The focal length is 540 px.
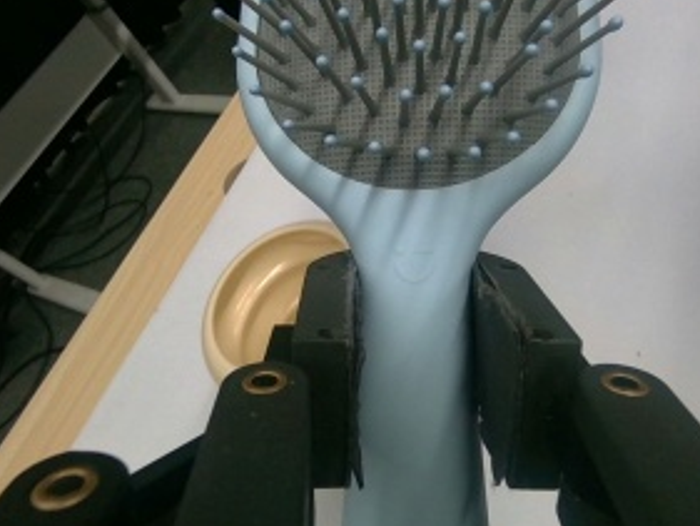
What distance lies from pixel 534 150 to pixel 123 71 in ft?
7.569

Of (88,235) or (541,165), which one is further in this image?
(88,235)

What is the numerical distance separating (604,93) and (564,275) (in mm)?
152

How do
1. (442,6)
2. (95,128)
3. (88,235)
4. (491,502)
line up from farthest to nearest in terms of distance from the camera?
(95,128) > (88,235) > (491,502) > (442,6)

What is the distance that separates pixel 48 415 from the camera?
444 mm

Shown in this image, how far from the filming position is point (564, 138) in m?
0.091

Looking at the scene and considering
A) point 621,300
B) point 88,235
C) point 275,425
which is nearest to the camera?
point 275,425

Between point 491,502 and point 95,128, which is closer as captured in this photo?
point 491,502

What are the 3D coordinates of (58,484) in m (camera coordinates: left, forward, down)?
(0.031, 0.058, 0.023)

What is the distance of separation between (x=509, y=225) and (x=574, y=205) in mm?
42

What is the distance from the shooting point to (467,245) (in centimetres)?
9.3

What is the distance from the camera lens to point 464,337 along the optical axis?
0.094 m

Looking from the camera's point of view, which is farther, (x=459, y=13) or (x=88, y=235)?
(x=88, y=235)

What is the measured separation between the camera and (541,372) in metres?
0.072

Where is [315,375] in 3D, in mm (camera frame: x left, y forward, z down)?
(5, 75, 15)

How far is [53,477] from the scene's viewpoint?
0.058 m

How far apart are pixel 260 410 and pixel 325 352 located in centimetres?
1.3

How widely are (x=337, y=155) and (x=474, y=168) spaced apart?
0.077 feet

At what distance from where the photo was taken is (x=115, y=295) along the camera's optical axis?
49.1 centimetres

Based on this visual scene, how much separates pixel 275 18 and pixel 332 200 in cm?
3.1

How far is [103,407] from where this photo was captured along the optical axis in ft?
1.304

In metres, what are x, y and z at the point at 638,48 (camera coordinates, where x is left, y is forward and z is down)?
(-0.212, 0.389, -0.158)

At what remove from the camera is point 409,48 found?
0.089 metres
